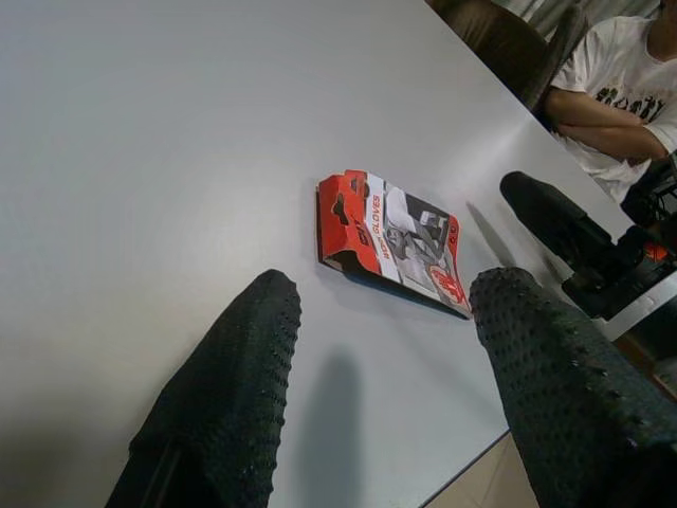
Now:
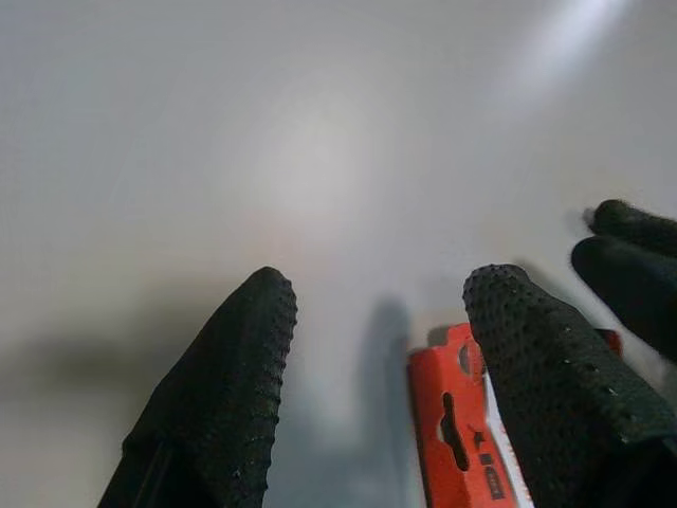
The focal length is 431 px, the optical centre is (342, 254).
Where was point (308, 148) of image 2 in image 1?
[314, 93]
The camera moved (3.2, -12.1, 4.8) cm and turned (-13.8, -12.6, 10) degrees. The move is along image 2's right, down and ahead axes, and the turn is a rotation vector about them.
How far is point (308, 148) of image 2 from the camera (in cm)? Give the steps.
In image 1: (314, 93)
Lens distortion: small
Corrected for the turn = (314, 93) rotated by (13.8, 12.6, -10) degrees = (370, -40)
Parallax in y = -40 − 148 = -188 px
Pixels from centre = -40 − 254 = -294 px
Depth = (focal length × move down − pixels from centre × move ahead) / parallax = (431 × (-12.1) − (-294) × 4.8) / (-188) = (-5215.1 − (-1411.2)) / (-188) = -3803.9 / (-188) = 20.2 cm
